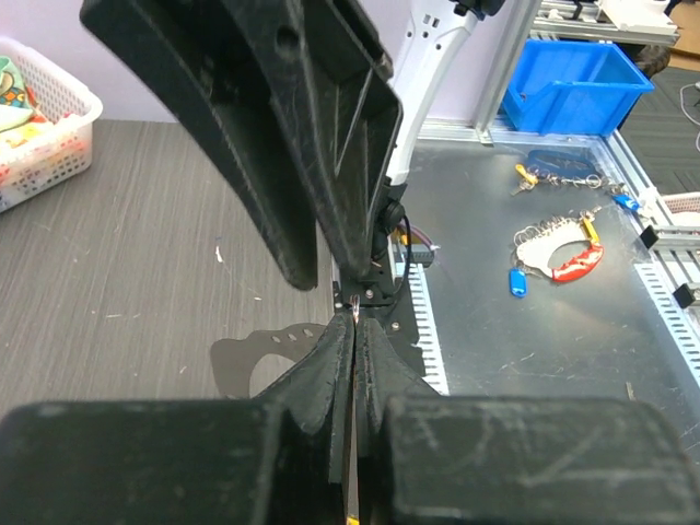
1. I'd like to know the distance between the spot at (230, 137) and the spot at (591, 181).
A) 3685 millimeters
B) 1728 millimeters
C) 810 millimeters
C) 810 millimeters
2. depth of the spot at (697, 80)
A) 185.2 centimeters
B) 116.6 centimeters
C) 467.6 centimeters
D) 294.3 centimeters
D) 294.3 centimeters
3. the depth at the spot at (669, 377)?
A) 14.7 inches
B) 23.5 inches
B) 23.5 inches
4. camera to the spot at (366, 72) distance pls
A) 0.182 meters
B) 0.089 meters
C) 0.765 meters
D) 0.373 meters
A) 0.182 meters
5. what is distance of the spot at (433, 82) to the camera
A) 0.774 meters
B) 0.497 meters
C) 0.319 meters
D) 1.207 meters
B) 0.497 meters
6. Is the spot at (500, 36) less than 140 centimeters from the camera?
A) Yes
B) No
A) Yes
